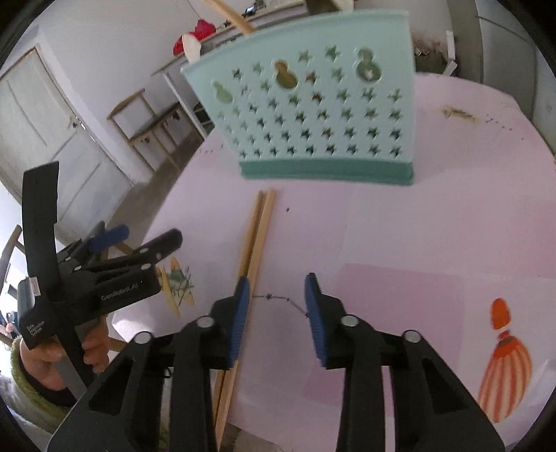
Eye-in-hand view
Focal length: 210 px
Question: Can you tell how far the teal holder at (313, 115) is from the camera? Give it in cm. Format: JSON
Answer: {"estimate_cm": 14.5}

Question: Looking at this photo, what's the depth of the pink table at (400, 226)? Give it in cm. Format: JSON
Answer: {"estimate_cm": 14.2}

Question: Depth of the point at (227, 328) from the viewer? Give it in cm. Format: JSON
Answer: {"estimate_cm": 7.7}

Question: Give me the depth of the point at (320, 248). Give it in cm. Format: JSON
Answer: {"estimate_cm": 15.7}

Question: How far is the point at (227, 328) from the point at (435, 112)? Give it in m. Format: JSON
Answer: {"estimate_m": 0.342}

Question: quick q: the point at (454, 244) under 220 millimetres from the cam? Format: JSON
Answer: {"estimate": true}

